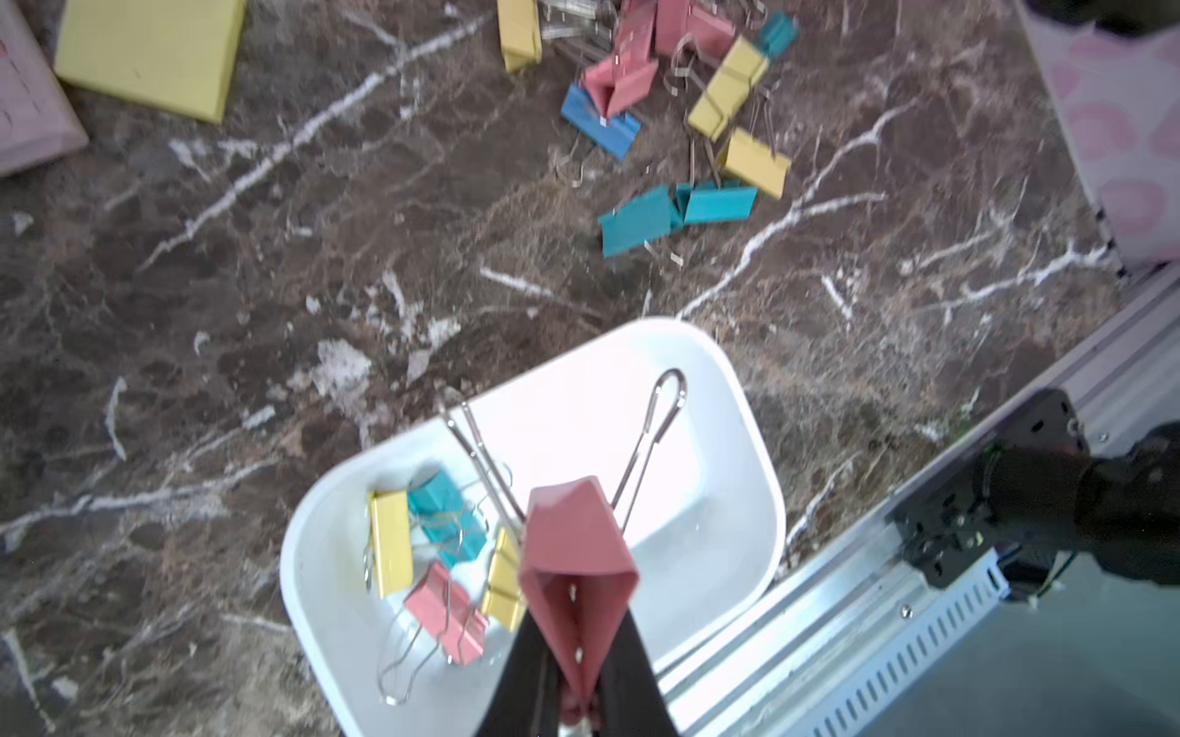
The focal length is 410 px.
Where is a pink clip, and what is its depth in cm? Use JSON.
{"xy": [456, 631], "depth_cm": 23.3}
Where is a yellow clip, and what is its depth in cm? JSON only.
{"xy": [747, 159], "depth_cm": 29.0}
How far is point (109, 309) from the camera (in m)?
0.227
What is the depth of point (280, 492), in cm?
24.2
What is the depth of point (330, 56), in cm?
25.4
